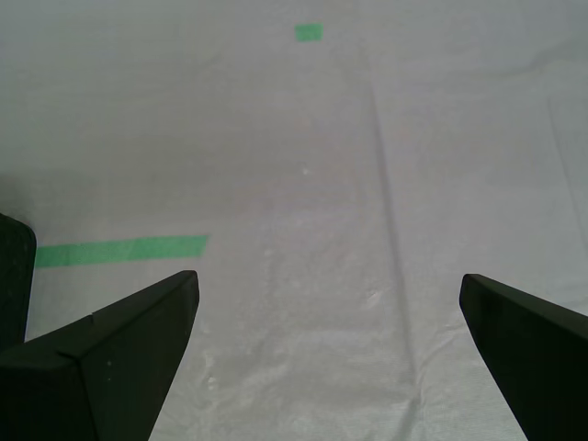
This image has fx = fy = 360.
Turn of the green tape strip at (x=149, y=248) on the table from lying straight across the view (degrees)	4 deg
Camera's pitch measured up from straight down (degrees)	14 deg
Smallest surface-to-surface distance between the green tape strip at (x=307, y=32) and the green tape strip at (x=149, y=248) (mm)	217 millimeters
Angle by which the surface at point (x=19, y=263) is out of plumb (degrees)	49 deg
